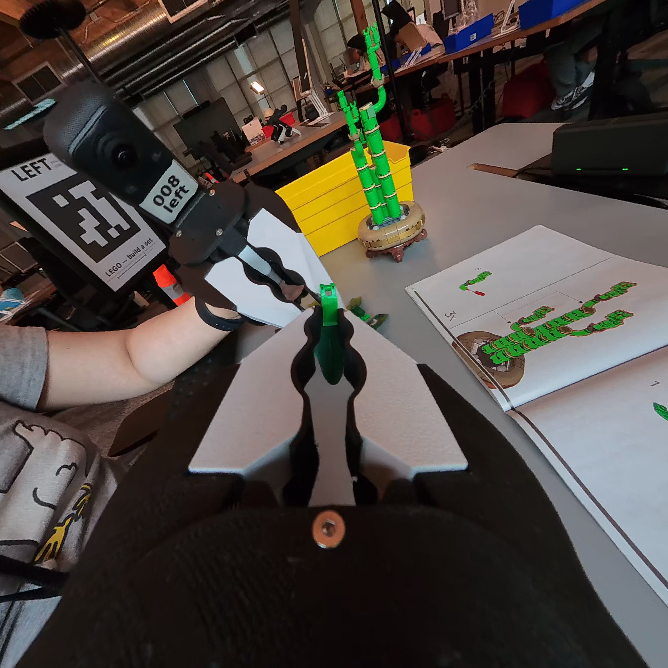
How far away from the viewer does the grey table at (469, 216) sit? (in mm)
428 millimetres.
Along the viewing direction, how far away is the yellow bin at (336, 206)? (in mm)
482 millimetres.
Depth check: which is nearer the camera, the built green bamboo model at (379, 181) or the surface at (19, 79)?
The built green bamboo model at (379, 181).
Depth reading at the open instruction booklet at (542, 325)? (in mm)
244 millimetres.
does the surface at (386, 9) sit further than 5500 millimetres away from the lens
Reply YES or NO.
NO.
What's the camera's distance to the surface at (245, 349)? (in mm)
416 millimetres.
